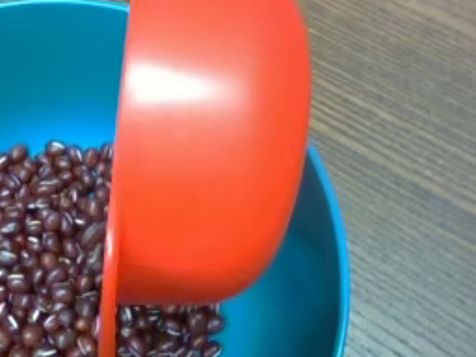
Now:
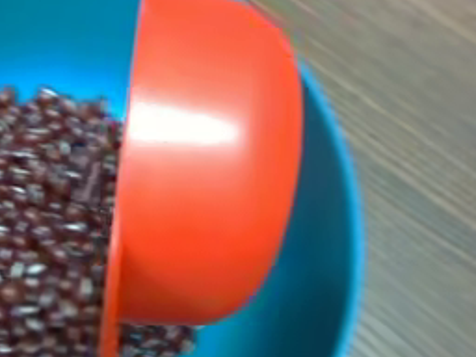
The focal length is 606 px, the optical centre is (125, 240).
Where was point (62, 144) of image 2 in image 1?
[72, 192]
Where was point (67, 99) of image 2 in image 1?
[75, 149]
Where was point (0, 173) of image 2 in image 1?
[16, 226]
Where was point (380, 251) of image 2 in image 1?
[408, 263]
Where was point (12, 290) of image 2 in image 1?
[31, 334]
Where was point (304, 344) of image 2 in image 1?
out of view
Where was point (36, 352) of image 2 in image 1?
out of view
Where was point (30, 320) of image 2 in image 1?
out of view
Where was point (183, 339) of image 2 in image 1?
out of view
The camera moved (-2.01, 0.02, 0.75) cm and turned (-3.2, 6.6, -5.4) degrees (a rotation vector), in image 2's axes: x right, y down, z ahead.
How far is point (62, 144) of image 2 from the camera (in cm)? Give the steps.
Match in image 1: (72, 192)
Lens distortion: small
Corrected for the turn = (72, 192) rotated by (3.2, -6.6, 5.4) degrees = (7, 148)
Parallax in x = 7 - 62 = -55 px
Pixels from centre = 7 - 125 = -118 px
Depth = (focal length * move right - pixels from centre * move ahead) / parallax = (606 * (-2.01) - (-118) * 0.75) / (-55) = (-1218.06 - (-88.5)) / (-55) = -1129.56 / (-55) = 20.5 cm
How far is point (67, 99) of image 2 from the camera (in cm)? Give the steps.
Match in image 1: (75, 149)
Lens distortion: small
Corrected for the turn = (75, 149) rotated by (3.2, -6.6, 5.4) degrees = (14, 105)
Parallax in x = 14 - 67 = -53 px
Pixels from centre = 14 - 125 = -111 px
Depth = (focal length * move right - pixels from centre * move ahead) / parallax = (606 * (-2.01) - (-111) * 0.75) / (-53) = (-1218.06 - (-83.25)) / (-53) = -1134.81 / (-53) = 21.4 cm
